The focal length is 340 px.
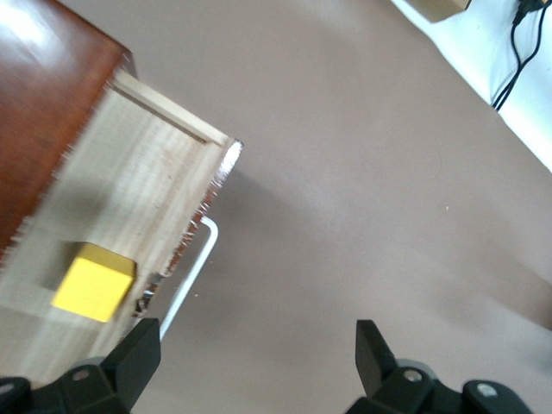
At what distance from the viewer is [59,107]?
0.763 feet

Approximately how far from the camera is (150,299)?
0.31 metres

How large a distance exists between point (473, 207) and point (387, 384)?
2.260ft

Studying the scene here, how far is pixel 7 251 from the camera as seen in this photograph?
0.24m

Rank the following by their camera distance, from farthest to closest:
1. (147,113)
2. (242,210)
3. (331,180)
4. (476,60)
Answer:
1. (476,60)
2. (331,180)
3. (242,210)
4. (147,113)

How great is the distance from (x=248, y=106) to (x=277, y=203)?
15.4cm

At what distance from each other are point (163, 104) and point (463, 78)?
1.854 feet

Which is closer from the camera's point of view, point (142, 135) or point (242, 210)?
point (142, 135)

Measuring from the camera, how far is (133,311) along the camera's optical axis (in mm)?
311

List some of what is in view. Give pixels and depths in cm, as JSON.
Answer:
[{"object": "plain yellow block", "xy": [93, 282], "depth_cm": 29.5}]

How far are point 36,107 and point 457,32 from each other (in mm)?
660

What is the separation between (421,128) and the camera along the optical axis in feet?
1.98

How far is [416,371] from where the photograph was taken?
10.6 centimetres

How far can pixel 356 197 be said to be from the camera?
0.58 meters

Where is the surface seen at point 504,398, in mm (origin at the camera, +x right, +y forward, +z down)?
(64, 94, 53)

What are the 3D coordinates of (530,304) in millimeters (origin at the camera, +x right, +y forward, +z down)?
(613, 809, 230)

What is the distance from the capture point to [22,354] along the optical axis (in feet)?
1.09

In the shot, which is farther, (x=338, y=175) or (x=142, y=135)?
(x=338, y=175)
